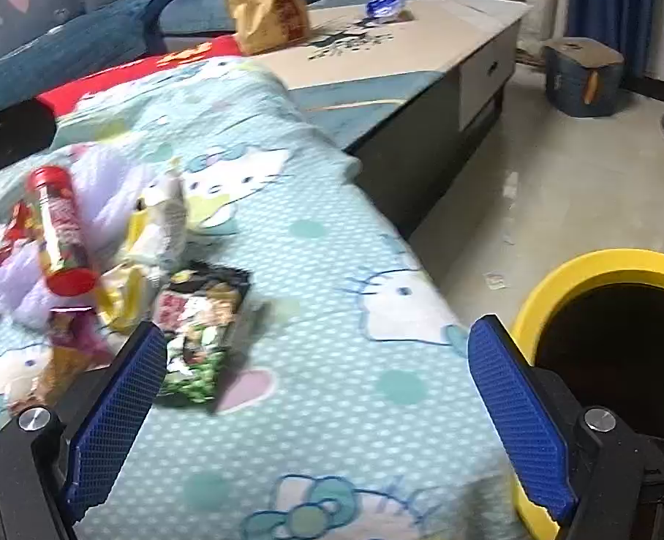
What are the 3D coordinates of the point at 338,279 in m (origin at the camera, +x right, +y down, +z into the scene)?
(0.004, 0.005, 0.257)

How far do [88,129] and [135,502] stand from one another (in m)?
0.39

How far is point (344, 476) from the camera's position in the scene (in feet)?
0.58

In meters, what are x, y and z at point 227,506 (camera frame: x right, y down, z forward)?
(-0.042, 0.101, 0.168)

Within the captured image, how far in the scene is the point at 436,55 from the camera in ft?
2.96

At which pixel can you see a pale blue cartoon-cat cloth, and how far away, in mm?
(313, 261), 266 mm

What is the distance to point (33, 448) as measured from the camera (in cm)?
6.3

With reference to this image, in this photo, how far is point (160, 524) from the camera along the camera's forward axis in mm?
161

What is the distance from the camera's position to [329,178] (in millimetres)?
336

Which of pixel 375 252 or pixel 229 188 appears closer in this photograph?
pixel 375 252

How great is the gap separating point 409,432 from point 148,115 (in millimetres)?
412

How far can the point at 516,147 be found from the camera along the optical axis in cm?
137.2

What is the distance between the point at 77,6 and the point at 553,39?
2637 millimetres

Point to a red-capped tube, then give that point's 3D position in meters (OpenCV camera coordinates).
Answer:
(58, 225), at (-0.165, -0.023, 0.236)

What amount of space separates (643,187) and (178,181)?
4.644 feet

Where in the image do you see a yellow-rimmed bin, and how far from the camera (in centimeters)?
(640, 261), 30.3 centimeters

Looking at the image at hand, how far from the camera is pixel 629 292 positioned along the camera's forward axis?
0.31 meters

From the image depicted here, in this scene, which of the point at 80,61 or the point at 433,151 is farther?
the point at 80,61

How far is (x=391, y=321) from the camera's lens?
0.23 meters

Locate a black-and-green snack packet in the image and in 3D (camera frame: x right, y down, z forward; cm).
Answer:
(200,335), at (-6.4, 3.3, 21.5)

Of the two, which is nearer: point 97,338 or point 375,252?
point 97,338
